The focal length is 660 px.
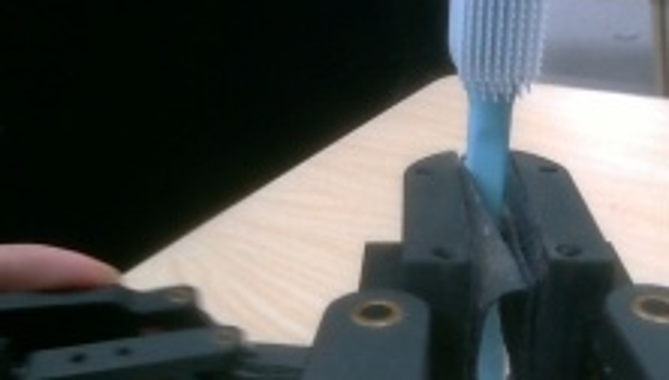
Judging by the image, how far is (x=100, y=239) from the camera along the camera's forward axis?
1338mm

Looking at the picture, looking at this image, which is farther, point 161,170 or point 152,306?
point 161,170

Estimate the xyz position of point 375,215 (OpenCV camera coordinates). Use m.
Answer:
(0.031, 0.018, 0.471)

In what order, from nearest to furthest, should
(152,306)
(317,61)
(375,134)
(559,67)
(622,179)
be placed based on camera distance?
1. (152,306)
2. (622,179)
3. (375,134)
4. (317,61)
5. (559,67)

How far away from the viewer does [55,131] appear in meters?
1.25

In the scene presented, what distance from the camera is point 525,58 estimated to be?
0.281 feet

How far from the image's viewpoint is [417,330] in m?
0.07

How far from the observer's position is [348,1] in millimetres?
1528

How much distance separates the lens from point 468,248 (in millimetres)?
80

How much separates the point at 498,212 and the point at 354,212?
38.9cm

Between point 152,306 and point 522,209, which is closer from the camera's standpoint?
point 522,209

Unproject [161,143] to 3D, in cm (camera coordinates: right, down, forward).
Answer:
(-34.0, -9.5, 136.5)

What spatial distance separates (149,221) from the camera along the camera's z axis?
1389 mm

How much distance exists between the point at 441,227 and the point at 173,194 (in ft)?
4.47

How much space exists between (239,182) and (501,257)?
1422 millimetres

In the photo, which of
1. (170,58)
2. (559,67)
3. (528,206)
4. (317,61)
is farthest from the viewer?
(559,67)

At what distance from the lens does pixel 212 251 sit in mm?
494

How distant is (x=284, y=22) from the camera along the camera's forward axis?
57.41 inches

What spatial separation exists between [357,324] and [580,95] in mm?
522

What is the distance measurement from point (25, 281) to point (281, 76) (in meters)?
1.32

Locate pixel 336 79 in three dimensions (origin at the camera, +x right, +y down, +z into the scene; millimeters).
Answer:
(9, -263, 1570)
